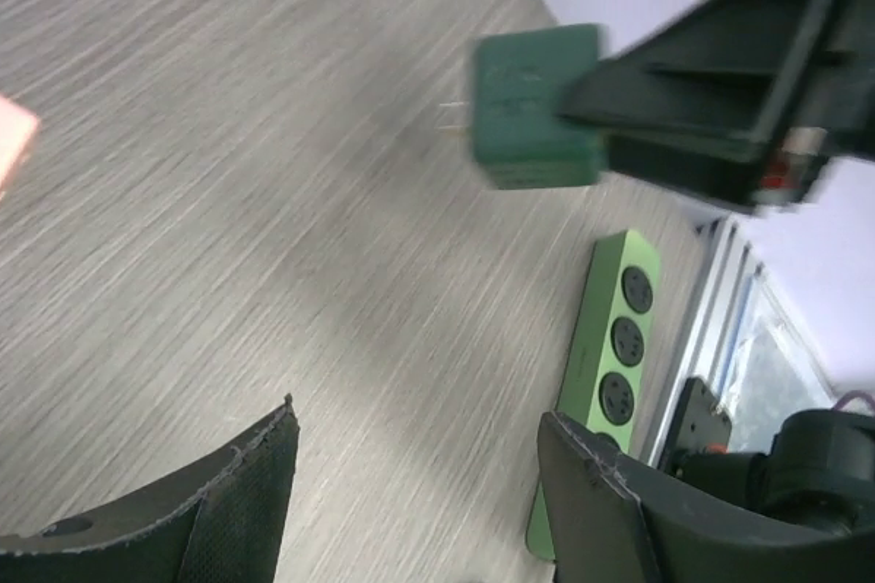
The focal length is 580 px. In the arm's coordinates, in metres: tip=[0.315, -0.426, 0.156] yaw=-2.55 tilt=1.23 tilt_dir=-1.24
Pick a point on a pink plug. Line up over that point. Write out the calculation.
Pink plug: pixel (0, 126)
Spot straight below the gripper: (244, 459)
Offset right in the image ≈ -0.107 m
Offset up in the image ≈ 0.109 m
Image right, in the arm's axes = (cos(yaw), sin(yaw)) = (cos(-2.55), sin(-2.55)) = (-0.830, -0.558)
Image up, in the arm's axes = (-sin(yaw), cos(yaw)) = (0.558, -0.830)
Move = offset right * image right + offset up * image up = -0.107 * (-0.830, -0.558) + 0.109 * (0.558, -0.830) = (0.150, -0.031) m
New position = tip + move = (0.315, -0.426) + (0.150, -0.031) = (0.465, -0.457) m
Length of the move = sqrt(0.150^2 + (-0.031)^2) = 0.153 m
Lined up already (within 0.02 m)? 0.153 >= 0.02, so no
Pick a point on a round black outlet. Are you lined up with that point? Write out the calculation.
Round black outlet: pixel (617, 399)
Spot straight below the gripper: (244, 459)
Offset right in the image ≈ 0.236 m
Offset up in the image ≈ 0.049 m
Image right, in the arm's axes = (cos(yaw), sin(yaw)) = (cos(-2.55), sin(-2.55)) = (-0.830, -0.558)
Image up, in the arm's axes = (-sin(yaw), cos(yaw)) = (0.558, -0.830)
Move = offset right * image right + offset up * image up = 0.236 * (-0.830, -0.558) + 0.049 * (0.558, -0.830) = (-0.169, -0.172) m
New position = tip + move = (0.315, -0.426) + (-0.169, -0.172) = (0.146, -0.598) m
Length of the move = sqrt((-0.169)^2 + (-0.172)^2) = 0.241 m
Lined up (within 0.02 m)? 0.241 >= 0.02, so no
